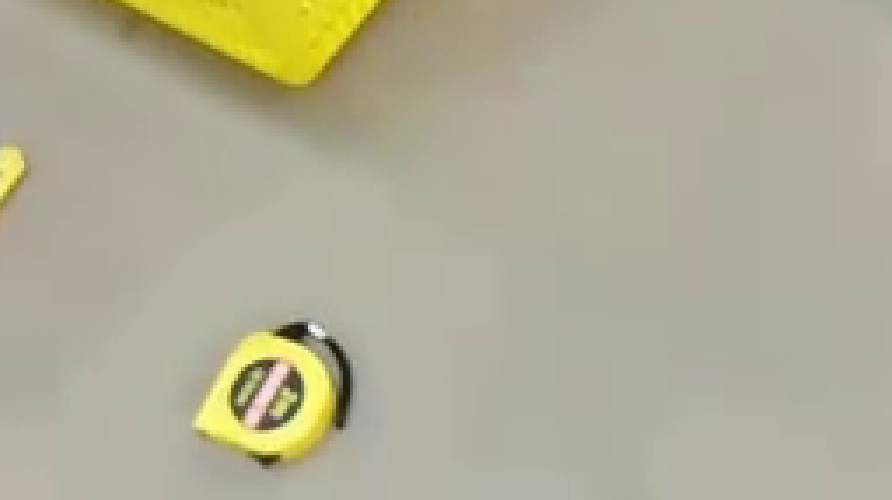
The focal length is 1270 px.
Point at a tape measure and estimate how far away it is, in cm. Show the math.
Location: (274, 400)
Edge pixels: (228, 364), (344, 422)
Span in pixels = √((344 - 228)² + (422 - 364)²) = 130 px
True span ≈ 6.4 cm
Depth = focal length · true span / span in pixels = 1270 · 6.4 / 130 = 62.5 cm
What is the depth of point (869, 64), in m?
0.67
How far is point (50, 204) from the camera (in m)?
0.71
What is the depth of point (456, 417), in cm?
62.2
